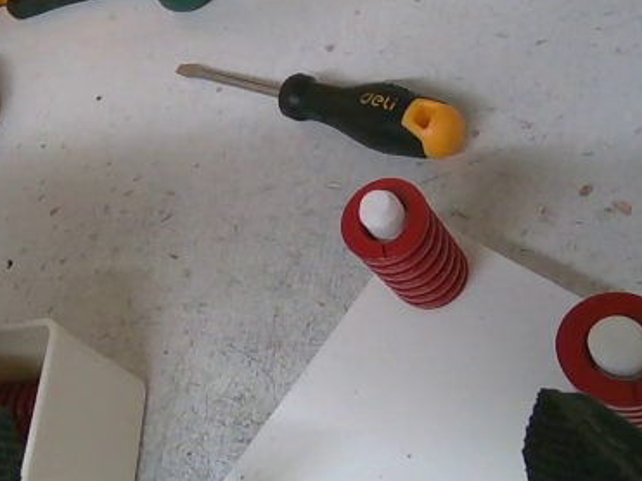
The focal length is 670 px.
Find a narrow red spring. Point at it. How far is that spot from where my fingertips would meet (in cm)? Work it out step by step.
Where the fingertips would meet: at (259, 433), depth ~ 9.6 cm
Narrow red spring: at (402, 244), depth ~ 21.7 cm
Ahead = object depth - fingertip depth = 21.7 - 9.6 = 12.1 cm
Right of the fingertips ~ 4.7 cm
Down from the fingertips ~ -1.9 cm
Total distance = sqrt(ahead**2 + right**2 + down**2) = sqrt(12.1**2 + 4.7**2 + (-1.9)**2) = 13.1 cm
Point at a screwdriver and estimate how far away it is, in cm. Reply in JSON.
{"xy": [371, 109], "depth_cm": 29.6}
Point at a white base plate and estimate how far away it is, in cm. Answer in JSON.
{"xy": [449, 448], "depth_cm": 23.5}
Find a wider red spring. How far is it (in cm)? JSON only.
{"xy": [620, 360], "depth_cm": 16.5}
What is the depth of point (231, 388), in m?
0.301
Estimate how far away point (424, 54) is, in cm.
33.2
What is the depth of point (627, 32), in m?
0.283
